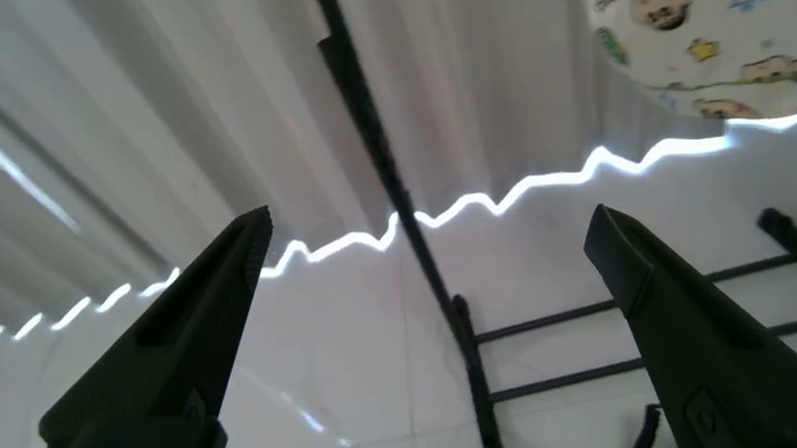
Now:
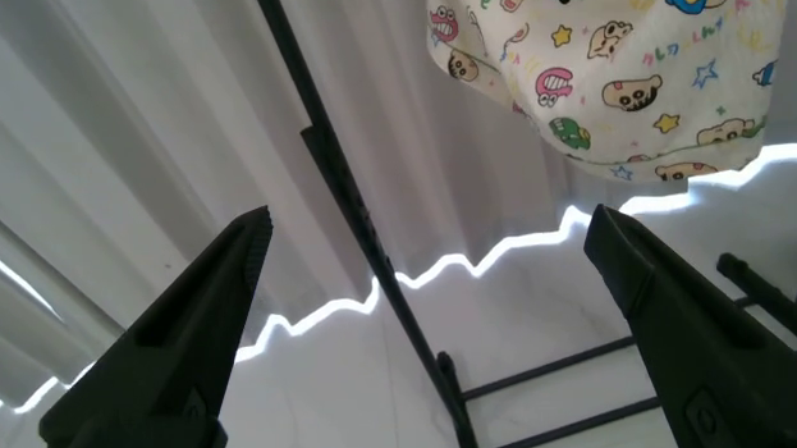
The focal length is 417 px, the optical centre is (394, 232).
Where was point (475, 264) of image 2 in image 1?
[496, 202]
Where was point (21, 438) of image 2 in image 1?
[56, 353]
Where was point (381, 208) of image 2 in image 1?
[402, 143]
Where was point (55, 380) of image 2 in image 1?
[88, 300]
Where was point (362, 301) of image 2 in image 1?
[378, 238]
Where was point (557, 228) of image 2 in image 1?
[581, 168]
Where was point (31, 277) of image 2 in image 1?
[54, 200]
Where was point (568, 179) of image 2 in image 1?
[599, 117]
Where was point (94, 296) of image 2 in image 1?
[115, 221]
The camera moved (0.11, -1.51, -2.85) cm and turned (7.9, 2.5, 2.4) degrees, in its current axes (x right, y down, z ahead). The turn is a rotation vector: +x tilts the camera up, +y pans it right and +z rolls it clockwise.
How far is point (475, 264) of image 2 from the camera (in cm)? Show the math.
In image 1: (496, 202)
Lens distortion: small
Corrected for the turn = (496, 202) rotated by (-7.9, -2.5, -2.4) degrees = (477, 256)
Parallax in y = 256 - 264 = -8 px, too small to triangulate
Estimated depth ≈ 120.3 cm
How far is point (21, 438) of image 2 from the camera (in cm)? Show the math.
In image 1: (56, 353)
Lens distortion: small
Corrected for the turn = (56, 353) rotated by (-7.9, -2.5, -2.4) degrees = (12, 441)
Parallax in x = 12 - 21 = -9 px, too small to triangulate
Estimated depth ≈ 122.2 cm
